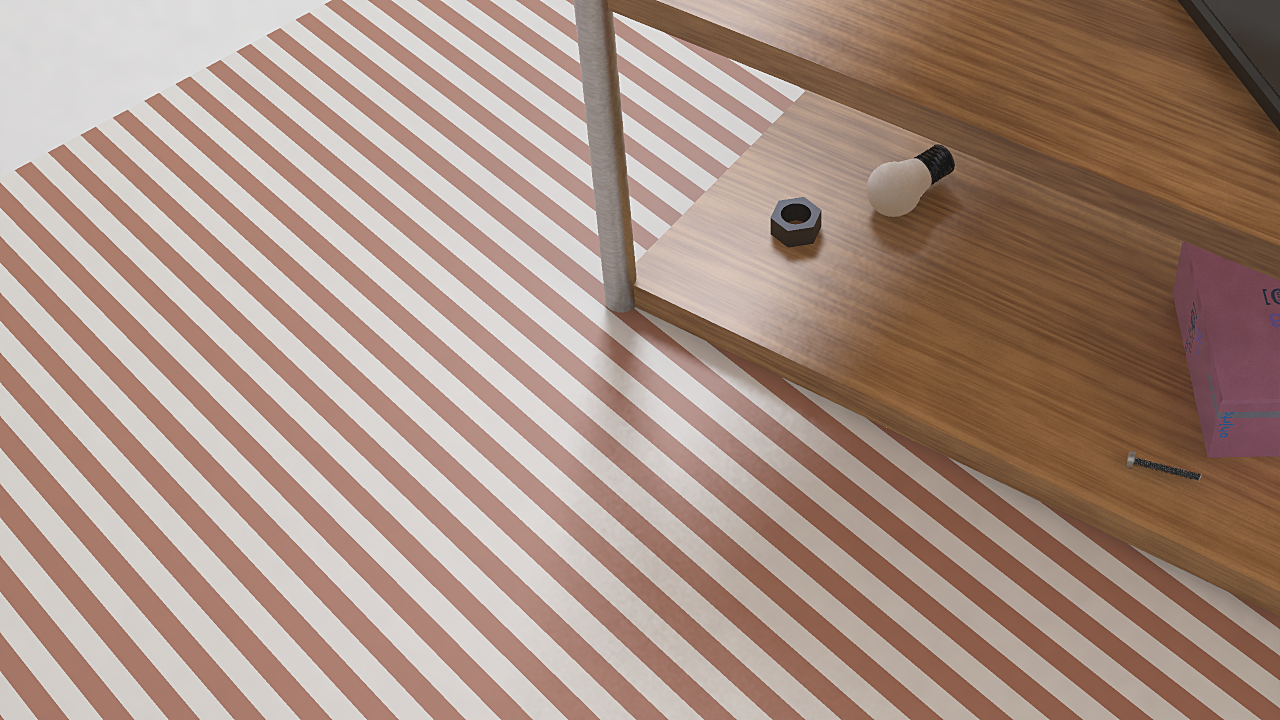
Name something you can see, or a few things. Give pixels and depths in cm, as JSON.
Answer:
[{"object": "bolt", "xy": [1160, 467], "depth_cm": 62.1}]

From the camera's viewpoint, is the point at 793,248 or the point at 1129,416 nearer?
the point at 1129,416

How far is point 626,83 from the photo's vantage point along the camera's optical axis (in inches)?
31.07

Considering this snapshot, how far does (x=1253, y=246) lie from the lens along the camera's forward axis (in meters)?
0.51

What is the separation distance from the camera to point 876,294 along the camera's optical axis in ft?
2.25

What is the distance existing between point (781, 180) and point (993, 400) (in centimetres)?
12.8

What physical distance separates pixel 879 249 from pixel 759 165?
0.204ft

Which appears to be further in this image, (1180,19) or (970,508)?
(970,508)

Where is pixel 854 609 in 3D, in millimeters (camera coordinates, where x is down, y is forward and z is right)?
(77, 611, 66)

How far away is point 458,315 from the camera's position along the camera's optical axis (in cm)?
70.7

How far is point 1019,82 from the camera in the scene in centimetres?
55.4

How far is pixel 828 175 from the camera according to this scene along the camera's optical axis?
28.61 inches

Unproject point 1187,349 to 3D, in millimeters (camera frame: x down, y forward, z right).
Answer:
(-3, 652, 181)

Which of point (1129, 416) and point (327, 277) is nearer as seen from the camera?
point (1129, 416)

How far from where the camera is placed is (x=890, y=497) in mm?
640

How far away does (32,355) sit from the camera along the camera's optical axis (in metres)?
0.71

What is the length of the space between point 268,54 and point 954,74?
1.170 feet

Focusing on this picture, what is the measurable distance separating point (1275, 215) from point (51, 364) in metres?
0.42
